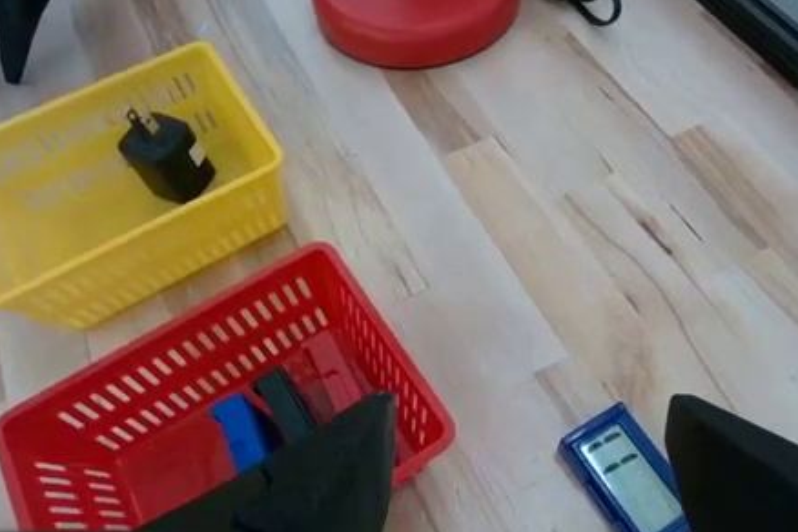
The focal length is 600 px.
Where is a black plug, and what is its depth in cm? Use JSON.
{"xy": [164, 159], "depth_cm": 32.2}
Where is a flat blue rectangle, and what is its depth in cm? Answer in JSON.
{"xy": [624, 481], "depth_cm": 26.0}
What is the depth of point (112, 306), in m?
0.305
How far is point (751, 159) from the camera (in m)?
0.355
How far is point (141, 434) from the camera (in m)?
0.279
